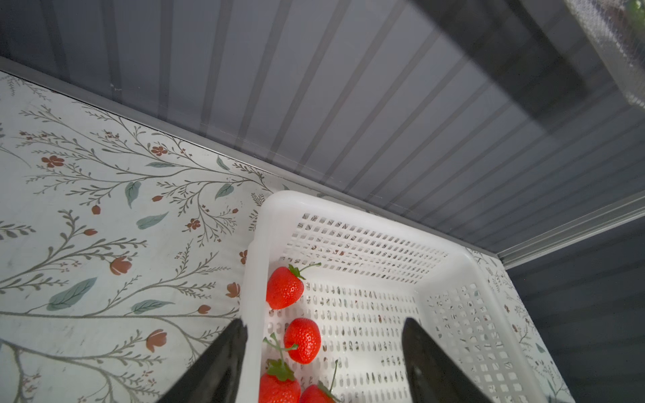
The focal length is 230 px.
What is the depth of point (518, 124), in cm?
37.0
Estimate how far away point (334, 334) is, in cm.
28.2
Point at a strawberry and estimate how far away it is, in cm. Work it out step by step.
Location: (285, 287)
Opposite edges: (274, 271), (303, 290)
Span in pixels = √((303 - 274)² + (290 - 271)²) = 35 px
Physical span ≈ 3.8 cm
Depth = focal length × physical span / span in pixels = 230 × 3.8 / 35 = 25.0 cm
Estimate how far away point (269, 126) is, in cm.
36.2
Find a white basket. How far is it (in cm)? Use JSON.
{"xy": [393, 273], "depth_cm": 34.9}
